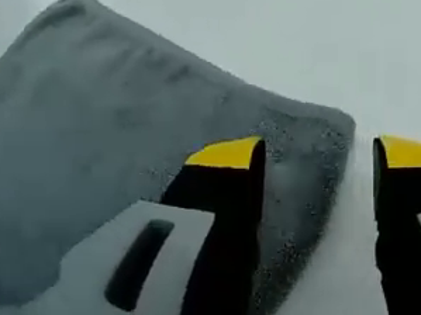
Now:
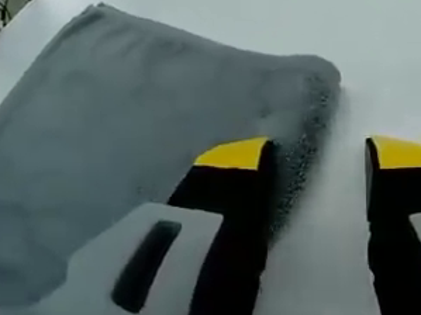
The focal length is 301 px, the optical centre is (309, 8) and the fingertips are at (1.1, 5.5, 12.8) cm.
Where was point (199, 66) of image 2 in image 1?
[197, 93]
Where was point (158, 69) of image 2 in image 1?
[152, 90]
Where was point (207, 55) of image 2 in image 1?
[209, 82]
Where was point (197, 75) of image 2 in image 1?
[196, 104]
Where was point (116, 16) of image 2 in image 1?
[98, 12]
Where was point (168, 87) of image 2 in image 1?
[163, 115]
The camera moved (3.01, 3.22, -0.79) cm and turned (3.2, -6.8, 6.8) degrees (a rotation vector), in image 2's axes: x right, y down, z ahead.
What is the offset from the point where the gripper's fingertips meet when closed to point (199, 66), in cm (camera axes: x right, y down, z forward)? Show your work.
In image 1: (197, 93)
Lens distortion: too large to triangulate
Estimated depth ≈ 17.7 cm
Right of the camera ≈ -6.9 cm
Down from the camera ≈ 3.6 cm
Offset = (right, down, depth) - fingertips = (-6.9, 3.6, 17.7) - (1.1, 5.5, 12.8) = (-8.0, -1.9, 4.9) cm
Would closing now pinch that exact spot? no
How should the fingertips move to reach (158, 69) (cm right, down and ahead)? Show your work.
In image 1: (152, 90)
Lens distortion: too large to triangulate
Estimated depth ≈ 18.6 cm
Right of the camera ≈ -10.5 cm
Down from the camera ≈ 4.2 cm
Offset = (right, down, depth) - fingertips = (-10.5, 4.2, 18.6) - (1.1, 5.5, 12.8) = (-11.6, -1.3, 5.8) cm
Would closing now pinch that exact spot? no
